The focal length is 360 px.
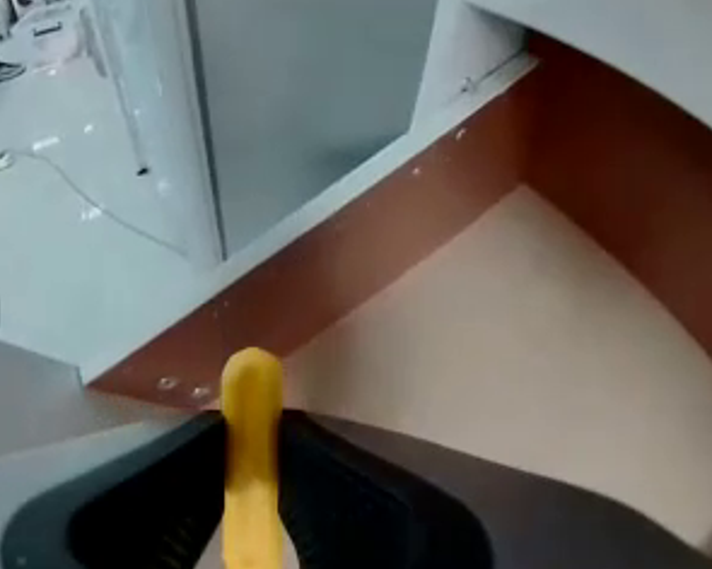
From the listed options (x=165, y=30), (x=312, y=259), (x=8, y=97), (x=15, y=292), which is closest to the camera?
(x=312, y=259)

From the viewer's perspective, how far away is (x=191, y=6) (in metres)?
0.35

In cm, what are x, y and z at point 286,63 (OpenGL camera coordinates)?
(-9.4, 33.8, -49.1)

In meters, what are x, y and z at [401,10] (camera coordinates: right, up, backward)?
(0.098, 0.451, -0.526)

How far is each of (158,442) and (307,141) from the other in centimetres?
63.8

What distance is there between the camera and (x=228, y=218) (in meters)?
0.67

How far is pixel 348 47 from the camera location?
527 millimetres

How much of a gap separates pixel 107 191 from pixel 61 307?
632mm

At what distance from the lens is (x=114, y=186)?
1.51m

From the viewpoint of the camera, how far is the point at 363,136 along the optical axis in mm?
708

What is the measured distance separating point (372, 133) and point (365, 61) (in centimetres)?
16.8

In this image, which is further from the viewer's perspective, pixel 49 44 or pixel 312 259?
pixel 49 44

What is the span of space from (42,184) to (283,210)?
66.68 inches

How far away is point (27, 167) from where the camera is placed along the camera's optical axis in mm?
1454

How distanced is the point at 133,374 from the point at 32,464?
3.62 inches

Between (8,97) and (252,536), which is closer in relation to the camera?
(252,536)

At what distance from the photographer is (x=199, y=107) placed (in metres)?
0.46

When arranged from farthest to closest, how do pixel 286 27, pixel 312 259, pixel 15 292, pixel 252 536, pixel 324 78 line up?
pixel 15 292
pixel 324 78
pixel 286 27
pixel 312 259
pixel 252 536

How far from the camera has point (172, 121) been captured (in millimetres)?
463

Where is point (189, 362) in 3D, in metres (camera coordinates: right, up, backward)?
(-0.077, -0.039, -0.159)

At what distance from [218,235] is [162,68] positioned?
0.36 meters

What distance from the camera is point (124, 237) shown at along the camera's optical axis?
1.42 meters

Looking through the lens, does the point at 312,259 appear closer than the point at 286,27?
Yes
